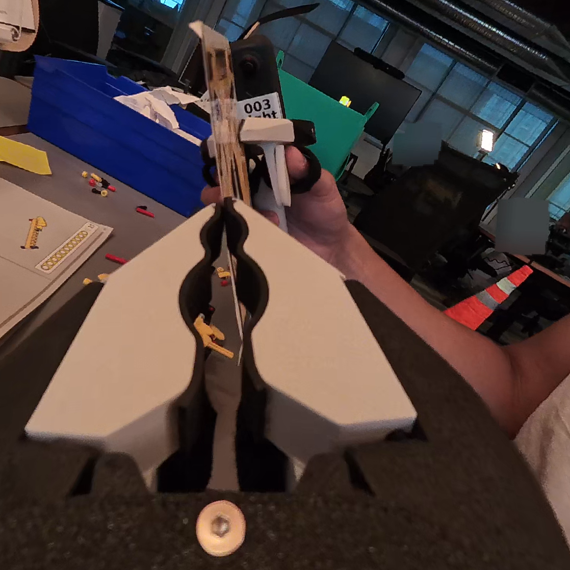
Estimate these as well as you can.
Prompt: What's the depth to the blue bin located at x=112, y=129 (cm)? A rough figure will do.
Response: 51 cm

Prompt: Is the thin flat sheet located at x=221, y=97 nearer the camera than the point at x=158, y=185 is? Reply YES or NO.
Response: YES

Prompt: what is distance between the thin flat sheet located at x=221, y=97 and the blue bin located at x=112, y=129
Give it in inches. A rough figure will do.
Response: 17 in

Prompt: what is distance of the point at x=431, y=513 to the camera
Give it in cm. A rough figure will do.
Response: 6 cm

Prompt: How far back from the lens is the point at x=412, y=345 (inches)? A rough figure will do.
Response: 3 in

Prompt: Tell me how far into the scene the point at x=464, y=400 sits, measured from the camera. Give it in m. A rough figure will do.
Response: 0.08 m

